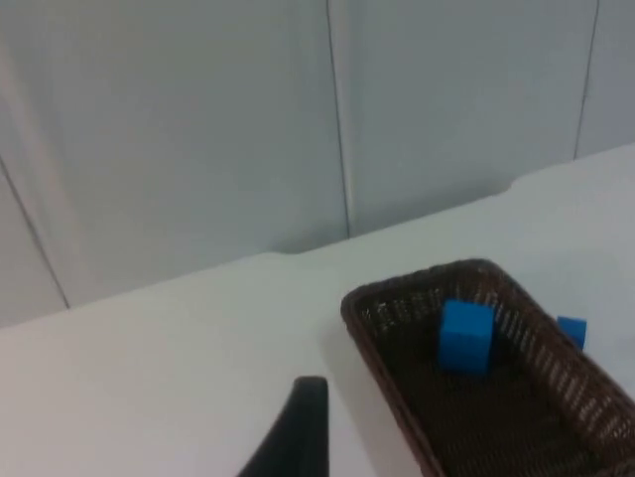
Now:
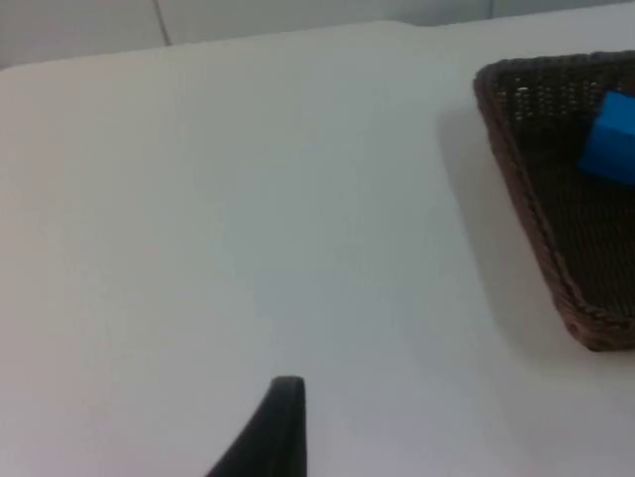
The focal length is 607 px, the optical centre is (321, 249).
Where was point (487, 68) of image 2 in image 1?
[349, 296]
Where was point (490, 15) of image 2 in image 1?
[348, 235]
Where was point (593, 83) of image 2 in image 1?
[436, 291]
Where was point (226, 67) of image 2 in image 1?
[125, 319]
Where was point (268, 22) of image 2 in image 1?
[159, 271]
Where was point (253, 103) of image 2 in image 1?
[154, 350]
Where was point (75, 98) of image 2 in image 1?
out of view
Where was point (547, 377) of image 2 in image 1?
out of view
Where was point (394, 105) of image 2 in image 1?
[281, 330]
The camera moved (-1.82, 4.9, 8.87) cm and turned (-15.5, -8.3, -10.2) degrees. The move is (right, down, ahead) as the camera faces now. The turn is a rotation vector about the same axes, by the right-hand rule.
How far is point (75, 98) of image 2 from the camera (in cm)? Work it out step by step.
Same point in image 1: out of view, so can't triangulate
Depth by eye: about 66.9 cm
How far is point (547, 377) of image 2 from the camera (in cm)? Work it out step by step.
Same point in image 1: out of view, so can't triangulate
Depth by eye: about 43.0 cm
